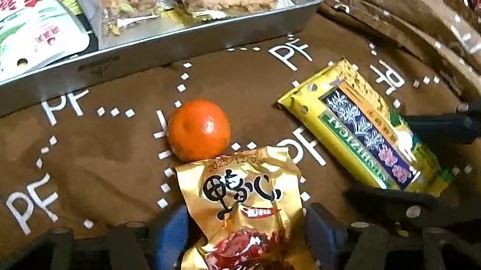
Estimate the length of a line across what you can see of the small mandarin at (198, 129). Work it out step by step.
Physical size ≈ 3.3 cm
Edge pixels: (166, 136), (230, 124)
Apparent size = sqrt((230 - 166)^2 + (136 - 124)^2) = 65 px
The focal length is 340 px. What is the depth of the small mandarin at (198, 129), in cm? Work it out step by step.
Distance = focal length * physical size / apparent size = 340 * 3.3 / 65 = 17.3 cm
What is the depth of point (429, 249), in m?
0.08
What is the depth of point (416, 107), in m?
0.22
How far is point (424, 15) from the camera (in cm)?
23.5
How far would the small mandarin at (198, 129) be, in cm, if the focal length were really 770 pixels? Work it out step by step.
Distance = focal length * physical size / apparent size = 770 * 3.3 / 65 = 39.1 cm
